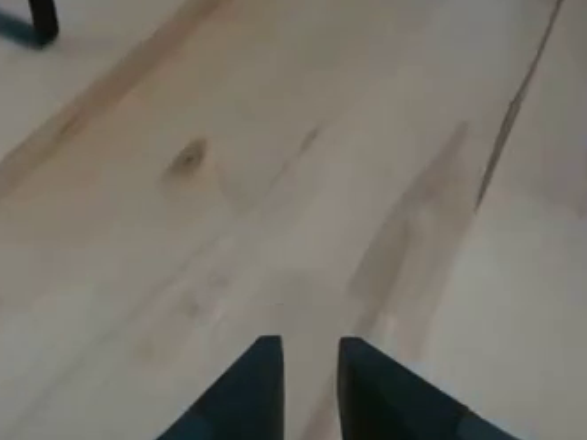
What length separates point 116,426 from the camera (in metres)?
0.122

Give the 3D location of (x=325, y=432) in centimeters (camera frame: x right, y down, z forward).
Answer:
(0.7, 4.8, 12.7)

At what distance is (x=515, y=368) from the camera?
14.3cm

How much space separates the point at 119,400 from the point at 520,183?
0.136 meters

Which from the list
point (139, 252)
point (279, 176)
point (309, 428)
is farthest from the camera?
point (279, 176)

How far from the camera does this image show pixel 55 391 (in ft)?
0.411

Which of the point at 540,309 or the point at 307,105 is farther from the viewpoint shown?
the point at 307,105

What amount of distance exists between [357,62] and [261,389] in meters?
0.164

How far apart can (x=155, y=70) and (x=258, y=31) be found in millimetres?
46

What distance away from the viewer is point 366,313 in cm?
14.8

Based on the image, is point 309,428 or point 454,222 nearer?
point 309,428

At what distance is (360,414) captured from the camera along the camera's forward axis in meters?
0.087

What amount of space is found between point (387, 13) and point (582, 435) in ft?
0.576

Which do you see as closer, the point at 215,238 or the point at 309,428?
the point at 309,428

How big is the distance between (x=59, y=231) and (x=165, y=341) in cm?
4.6

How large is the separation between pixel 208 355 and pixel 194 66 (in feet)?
0.374

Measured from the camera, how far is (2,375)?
12.6 centimetres

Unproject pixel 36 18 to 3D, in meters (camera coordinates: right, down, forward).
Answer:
(-0.088, -0.069, 0.196)

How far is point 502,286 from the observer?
6.26 inches

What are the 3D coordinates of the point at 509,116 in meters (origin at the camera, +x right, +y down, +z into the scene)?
(0.075, -0.036, 0.208)

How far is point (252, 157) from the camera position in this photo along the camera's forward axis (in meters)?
0.181

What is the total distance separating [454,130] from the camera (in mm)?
200

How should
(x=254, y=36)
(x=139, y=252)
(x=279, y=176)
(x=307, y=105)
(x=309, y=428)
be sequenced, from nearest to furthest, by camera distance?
(x=309, y=428)
(x=139, y=252)
(x=279, y=176)
(x=307, y=105)
(x=254, y=36)
